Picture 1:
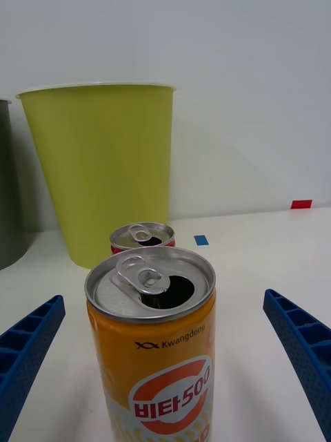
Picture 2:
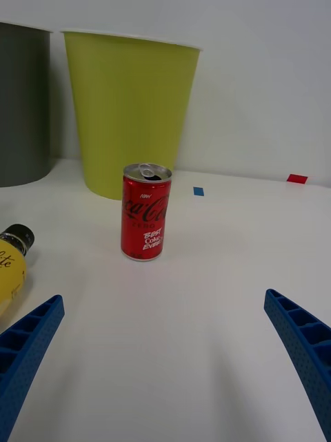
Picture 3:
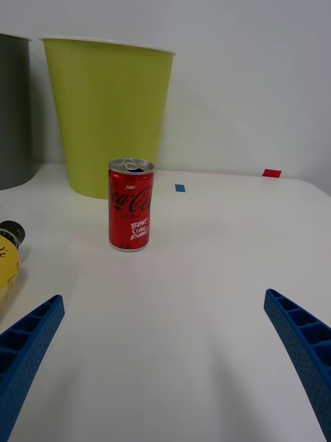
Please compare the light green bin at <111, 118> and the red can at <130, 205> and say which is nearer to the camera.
The red can

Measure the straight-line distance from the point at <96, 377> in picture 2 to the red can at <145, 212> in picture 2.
15.5cm

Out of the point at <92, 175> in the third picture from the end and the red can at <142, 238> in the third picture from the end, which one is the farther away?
The point at <92, 175> in the third picture from the end

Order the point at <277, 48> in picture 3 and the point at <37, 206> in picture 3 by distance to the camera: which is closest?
The point at <37, 206> in picture 3

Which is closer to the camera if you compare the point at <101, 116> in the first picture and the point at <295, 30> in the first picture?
The point at <101, 116> in the first picture

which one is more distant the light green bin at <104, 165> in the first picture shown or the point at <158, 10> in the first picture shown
The point at <158, 10> in the first picture shown

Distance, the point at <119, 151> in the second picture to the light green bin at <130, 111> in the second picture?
6.0cm

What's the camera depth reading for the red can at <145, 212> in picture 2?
28.5cm

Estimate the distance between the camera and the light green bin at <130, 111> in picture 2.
36.9cm

